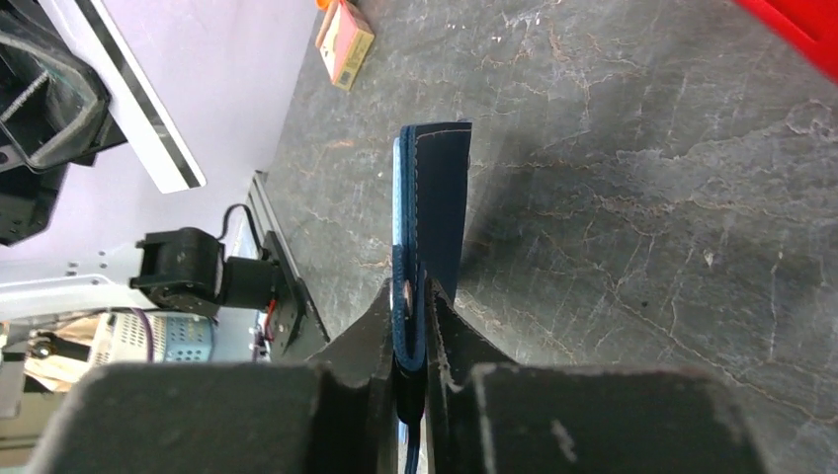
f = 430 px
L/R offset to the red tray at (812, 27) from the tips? right 10.6 cm
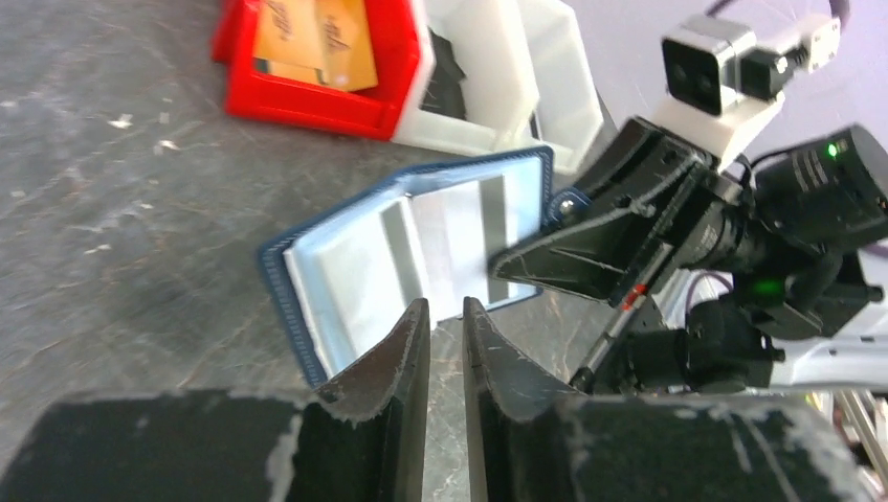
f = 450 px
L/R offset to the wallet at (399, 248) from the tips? left 2.3 cm
